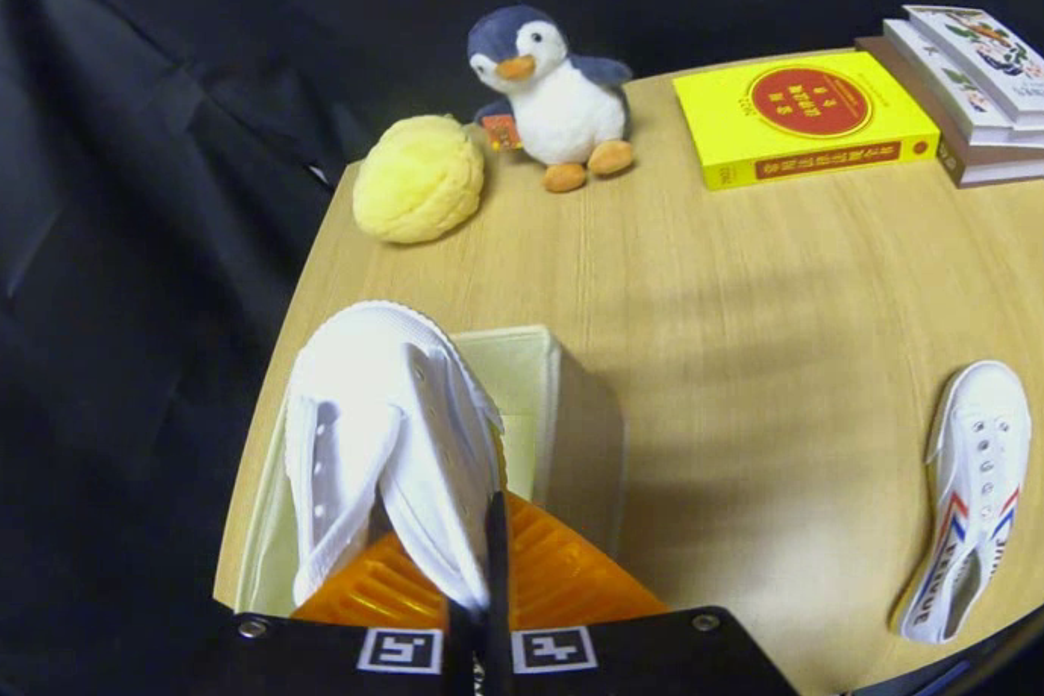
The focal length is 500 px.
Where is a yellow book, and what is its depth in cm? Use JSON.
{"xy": [806, 112], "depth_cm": 37.6}
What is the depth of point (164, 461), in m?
0.77
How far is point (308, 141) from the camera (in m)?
0.93
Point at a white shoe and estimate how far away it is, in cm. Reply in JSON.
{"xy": [390, 408], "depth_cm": 12.2}
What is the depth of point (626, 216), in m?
0.46
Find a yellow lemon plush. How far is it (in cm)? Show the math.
Position in the image: (417, 185)
Opposite edges: (355, 179), (482, 179)
Size in pixels = 482 − 355 = 127 px
True size ≈ 13.9 cm
Distance = focal length × true size ÷ size in pixels = 500 × 13.9 ÷ 127 = 54.7 cm
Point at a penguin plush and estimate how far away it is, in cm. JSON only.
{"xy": [564, 102], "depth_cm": 44.8}
